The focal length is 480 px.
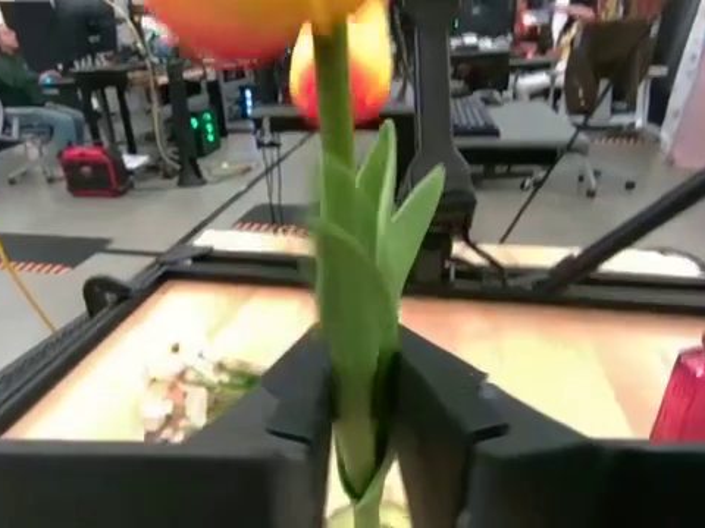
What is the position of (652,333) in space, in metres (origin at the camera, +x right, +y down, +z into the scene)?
(0.324, 0.076, 0.542)

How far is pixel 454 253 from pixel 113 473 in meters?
0.68

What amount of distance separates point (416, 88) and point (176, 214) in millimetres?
3074

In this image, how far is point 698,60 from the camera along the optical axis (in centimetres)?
362.6

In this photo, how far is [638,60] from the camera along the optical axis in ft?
10.44

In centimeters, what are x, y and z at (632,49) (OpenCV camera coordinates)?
(176.5, -136.6, 316.7)

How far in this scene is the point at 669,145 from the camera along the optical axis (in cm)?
414.0

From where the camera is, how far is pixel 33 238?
2.96 meters

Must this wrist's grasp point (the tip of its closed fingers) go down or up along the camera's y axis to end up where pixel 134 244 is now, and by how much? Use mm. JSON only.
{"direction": "up", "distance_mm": 145}

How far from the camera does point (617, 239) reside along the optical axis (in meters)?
0.55

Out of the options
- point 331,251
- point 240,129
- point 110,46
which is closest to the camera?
point 331,251

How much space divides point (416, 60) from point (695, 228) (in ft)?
10.33

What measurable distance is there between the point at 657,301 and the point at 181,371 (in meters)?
0.53

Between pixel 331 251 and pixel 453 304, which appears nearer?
pixel 331 251

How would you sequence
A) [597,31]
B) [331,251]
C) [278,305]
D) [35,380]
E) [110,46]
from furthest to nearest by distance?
1. [110,46]
2. [597,31]
3. [278,305]
4. [35,380]
5. [331,251]

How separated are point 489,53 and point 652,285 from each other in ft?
10.08

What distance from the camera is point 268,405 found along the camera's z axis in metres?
0.07

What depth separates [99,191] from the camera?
3708mm

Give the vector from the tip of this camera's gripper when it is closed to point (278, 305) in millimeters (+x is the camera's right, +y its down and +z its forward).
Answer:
(-96, 33, 491)

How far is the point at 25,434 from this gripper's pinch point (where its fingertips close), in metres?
0.43

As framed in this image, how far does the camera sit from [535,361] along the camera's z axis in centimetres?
49.9

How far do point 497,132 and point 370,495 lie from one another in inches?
44.69

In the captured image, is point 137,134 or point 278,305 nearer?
point 278,305

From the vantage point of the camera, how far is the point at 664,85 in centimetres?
401.2

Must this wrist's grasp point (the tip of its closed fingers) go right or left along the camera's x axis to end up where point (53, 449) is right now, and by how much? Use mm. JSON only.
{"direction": "left", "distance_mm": 23}

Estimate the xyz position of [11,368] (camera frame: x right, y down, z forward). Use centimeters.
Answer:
(-70.6, 21.7, 91.7)

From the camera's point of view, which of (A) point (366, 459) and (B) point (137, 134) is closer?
(A) point (366, 459)
